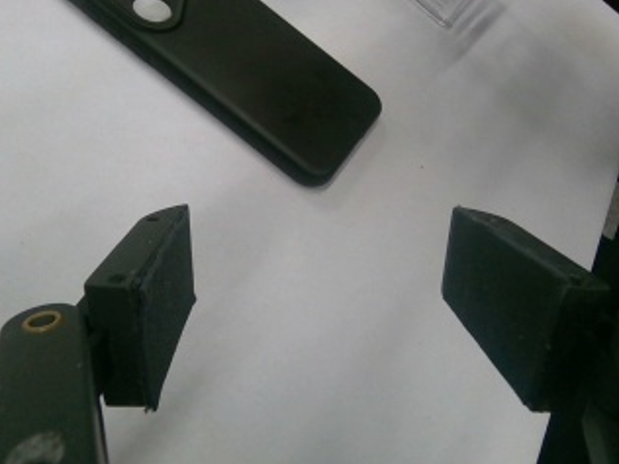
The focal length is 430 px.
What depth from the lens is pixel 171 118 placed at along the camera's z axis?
185mm

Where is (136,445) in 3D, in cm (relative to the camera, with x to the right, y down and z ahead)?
(-5.5, 6.8, 13.0)

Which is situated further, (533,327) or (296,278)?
(296,278)

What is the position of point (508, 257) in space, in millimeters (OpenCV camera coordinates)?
(40, 5, 89)

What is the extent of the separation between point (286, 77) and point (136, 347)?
174 mm

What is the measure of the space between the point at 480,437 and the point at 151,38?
0.225 m

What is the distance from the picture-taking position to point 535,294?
0.081m

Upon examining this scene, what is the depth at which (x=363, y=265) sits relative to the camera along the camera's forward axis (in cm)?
19.5

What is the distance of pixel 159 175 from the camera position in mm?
171

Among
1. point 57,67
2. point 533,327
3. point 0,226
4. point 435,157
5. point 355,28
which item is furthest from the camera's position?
point 355,28

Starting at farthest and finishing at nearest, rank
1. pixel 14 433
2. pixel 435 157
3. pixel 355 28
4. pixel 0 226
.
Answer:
pixel 355 28, pixel 435 157, pixel 0 226, pixel 14 433

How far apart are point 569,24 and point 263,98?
0.336 metres

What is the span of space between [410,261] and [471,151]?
0.096 m

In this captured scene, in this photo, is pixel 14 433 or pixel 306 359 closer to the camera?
pixel 14 433

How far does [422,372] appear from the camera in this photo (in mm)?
184

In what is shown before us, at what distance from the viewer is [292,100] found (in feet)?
0.677

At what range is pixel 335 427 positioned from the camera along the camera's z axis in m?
0.159

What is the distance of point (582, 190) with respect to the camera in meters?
0.291

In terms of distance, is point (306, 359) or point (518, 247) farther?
point (306, 359)

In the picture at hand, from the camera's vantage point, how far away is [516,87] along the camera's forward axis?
0.312 m

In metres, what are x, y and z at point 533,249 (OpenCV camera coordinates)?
(0.043, 0.003, 0.085)

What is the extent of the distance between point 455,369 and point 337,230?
0.262 ft
